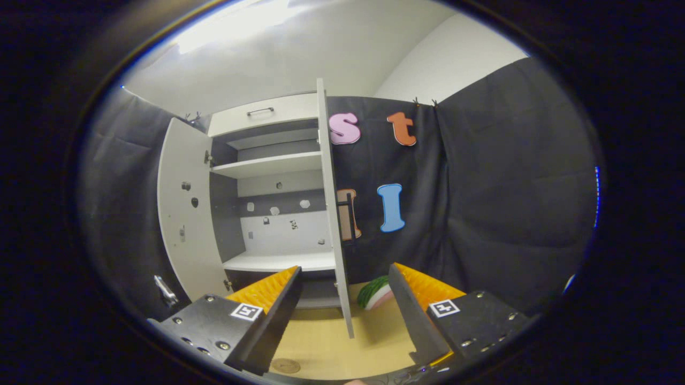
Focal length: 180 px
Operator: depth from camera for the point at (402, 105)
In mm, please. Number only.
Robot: 1011
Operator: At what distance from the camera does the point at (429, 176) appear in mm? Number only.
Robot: 988
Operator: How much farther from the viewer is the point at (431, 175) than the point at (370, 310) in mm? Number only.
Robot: 314
